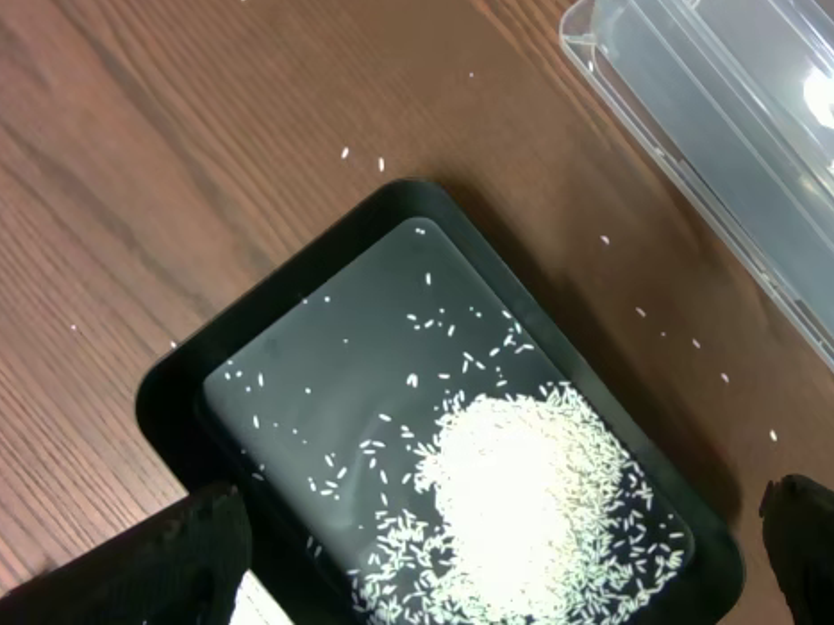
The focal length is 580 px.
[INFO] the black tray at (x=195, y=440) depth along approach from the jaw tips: 17.0 cm
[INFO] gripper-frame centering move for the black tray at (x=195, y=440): left 16.1 cm, then down 12.6 cm
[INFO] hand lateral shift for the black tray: left 16.1 cm
